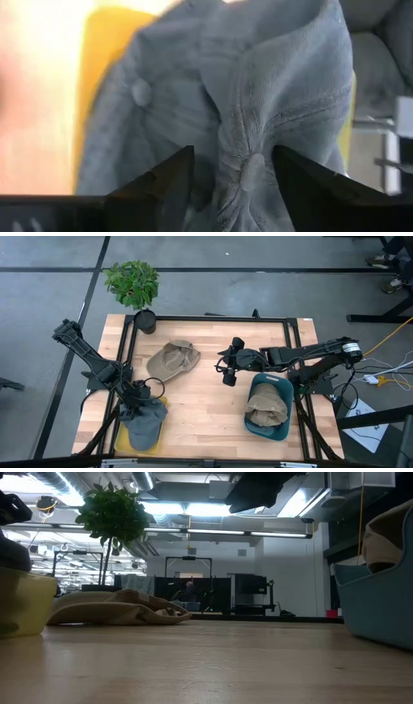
The segment joining the fabric button seen at (253, 171) and the spot at pixel (163, 105) has a length of 69 mm.
The depth of the fabric button seen at (253, 171) is 91 mm.
Between the spot at pixel (262, 121) and the spot at pixel (163, 105), the one lying at greater depth is the spot at pixel (163, 105).
The spot at pixel (252, 202) sits 97 mm from the camera.
The spot at pixel (3, 134) and the spot at pixel (143, 38) sit about 143 mm from each other.
In camera coordinates, the spot at pixel (200, 61) has a depth of 116 mm.
